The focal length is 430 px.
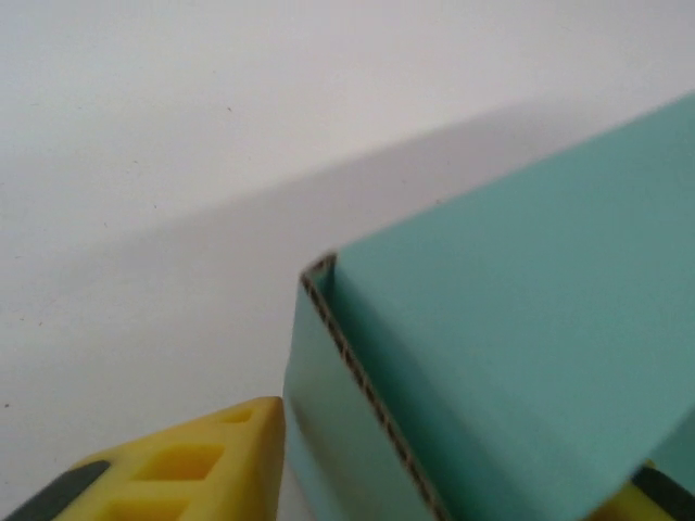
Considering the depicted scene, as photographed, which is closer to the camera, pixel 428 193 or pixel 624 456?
pixel 624 456

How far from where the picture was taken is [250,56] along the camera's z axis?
24.0 centimetres

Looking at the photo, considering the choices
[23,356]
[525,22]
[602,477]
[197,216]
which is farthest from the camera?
[525,22]

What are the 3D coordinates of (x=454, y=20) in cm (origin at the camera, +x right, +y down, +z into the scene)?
(8.1, -17.6, 30.9)

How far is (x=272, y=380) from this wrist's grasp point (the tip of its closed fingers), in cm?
6.4

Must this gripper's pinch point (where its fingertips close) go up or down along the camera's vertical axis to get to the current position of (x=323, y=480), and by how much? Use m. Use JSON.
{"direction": "down", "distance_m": 0.022}

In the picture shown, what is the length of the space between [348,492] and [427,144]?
18.4cm

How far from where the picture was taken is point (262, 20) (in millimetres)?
261

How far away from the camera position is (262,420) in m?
0.078

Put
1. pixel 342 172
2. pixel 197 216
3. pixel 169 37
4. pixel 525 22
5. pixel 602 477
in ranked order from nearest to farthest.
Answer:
pixel 602 477
pixel 197 216
pixel 342 172
pixel 169 37
pixel 525 22

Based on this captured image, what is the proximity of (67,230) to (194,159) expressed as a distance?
6.1 centimetres

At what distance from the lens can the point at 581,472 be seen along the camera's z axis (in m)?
0.058

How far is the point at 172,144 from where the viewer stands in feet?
0.642

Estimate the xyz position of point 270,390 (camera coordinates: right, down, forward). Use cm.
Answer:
(-2.5, 4.5, 14.8)

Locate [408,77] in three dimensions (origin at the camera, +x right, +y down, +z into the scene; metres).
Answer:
(0.040, -0.112, 0.261)

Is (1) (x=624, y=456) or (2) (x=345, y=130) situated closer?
(1) (x=624, y=456)

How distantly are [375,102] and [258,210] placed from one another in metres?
0.103

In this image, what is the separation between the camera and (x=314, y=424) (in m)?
0.100

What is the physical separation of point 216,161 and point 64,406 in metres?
0.115

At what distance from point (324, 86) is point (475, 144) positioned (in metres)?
0.091

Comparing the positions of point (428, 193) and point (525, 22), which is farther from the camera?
point (525, 22)

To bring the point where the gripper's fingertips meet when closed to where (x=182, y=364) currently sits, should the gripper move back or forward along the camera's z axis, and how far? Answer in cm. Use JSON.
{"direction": "forward", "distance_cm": 5.3}

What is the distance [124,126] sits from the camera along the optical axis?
196 millimetres

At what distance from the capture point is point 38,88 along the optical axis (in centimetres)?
19.7

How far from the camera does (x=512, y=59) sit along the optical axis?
29.6 centimetres

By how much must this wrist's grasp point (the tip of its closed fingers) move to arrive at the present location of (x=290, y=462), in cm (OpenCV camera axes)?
(-1.9, 3.0, 4.2)

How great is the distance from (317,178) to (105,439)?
0.439 ft
